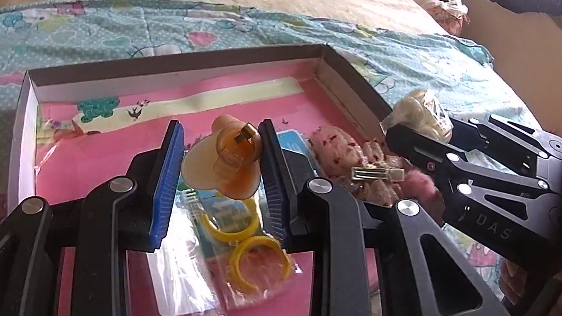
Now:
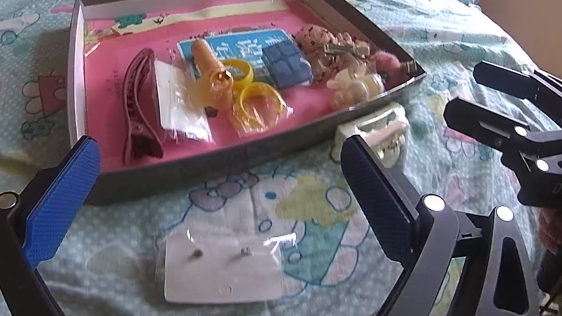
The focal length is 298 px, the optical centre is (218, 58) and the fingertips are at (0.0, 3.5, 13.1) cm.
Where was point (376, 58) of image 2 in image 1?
[408, 179]
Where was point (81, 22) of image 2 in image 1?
[33, 110]
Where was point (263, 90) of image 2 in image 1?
[268, 243]
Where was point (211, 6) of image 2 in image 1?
[205, 90]
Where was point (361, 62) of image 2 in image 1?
[392, 190]
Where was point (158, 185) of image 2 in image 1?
out of view
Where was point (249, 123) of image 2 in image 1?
[243, 292]
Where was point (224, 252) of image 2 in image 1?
out of view
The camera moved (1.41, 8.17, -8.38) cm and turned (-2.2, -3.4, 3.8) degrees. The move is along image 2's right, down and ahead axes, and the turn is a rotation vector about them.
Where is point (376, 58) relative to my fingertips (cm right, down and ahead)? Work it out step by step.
Match in image 1: (408, 179)
Lens distortion: too large to triangulate
Depth by eye ~ 25.7 cm
Right of the camera ~ 15.1 cm
Down from the camera ~ 0.0 cm
From the fingertips = (right, down, depth) - fingertips = (15.1, 0.0, 25.7) - (0.0, 3.5, 13.1) = (15.1, -3.5, 12.6) cm
Between the fingers? no
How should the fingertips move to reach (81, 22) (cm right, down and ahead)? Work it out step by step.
Match in image 1: (33, 110)
Lens distortion: too large to triangulate
Depth by eye ~ 29.2 cm
Right of the camera ~ -14.6 cm
Down from the camera ~ -3.8 cm
From the fingertips = (right, down, depth) - fingertips = (-14.6, -3.8, 29.2) - (0.0, 3.5, 13.1) = (-14.6, -7.3, 16.1) cm
Between the fingers? no
